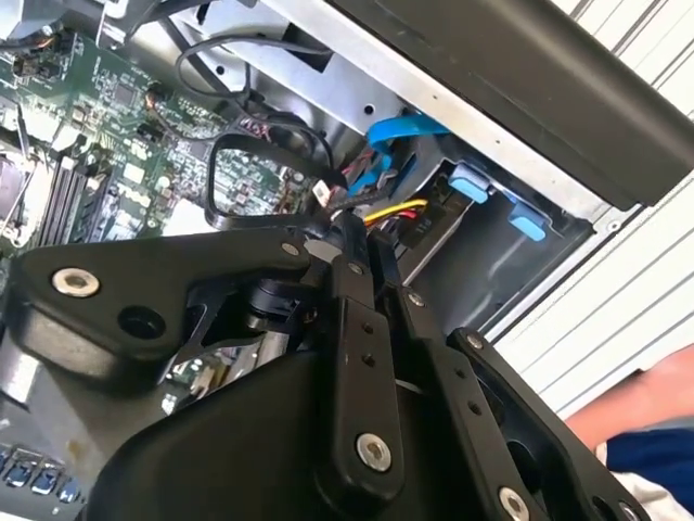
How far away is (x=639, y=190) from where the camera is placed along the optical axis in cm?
15.9

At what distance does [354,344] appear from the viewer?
86 millimetres

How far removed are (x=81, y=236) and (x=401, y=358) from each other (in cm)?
33.2

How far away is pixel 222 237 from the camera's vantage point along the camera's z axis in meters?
0.101

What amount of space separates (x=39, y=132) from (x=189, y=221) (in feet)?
0.405

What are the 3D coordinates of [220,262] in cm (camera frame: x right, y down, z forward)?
(-2.7, 0.1, 9.3)

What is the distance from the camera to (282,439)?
2.71 inches

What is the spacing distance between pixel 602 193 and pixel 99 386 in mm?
171

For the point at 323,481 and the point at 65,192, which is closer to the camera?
the point at 323,481

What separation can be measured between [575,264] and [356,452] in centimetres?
15.3

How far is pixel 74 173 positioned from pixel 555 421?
34.3 centimetres

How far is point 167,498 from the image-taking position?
0.175 ft

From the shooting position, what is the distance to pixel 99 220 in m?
0.351

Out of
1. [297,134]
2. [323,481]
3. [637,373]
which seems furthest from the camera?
[637,373]

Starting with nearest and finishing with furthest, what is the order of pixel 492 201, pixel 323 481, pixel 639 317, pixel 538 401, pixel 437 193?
pixel 323 481 < pixel 538 401 < pixel 437 193 < pixel 492 201 < pixel 639 317

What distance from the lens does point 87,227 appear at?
34.6 cm

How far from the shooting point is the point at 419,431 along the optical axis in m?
0.083

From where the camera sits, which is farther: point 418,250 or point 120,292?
point 418,250

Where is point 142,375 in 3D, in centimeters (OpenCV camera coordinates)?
(-3.2, 1.8, 6.7)

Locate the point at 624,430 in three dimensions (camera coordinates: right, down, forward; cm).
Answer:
(38.0, 23.4, 57.8)

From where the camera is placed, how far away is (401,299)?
123 millimetres

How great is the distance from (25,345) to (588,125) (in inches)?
6.65

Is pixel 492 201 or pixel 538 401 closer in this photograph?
pixel 538 401
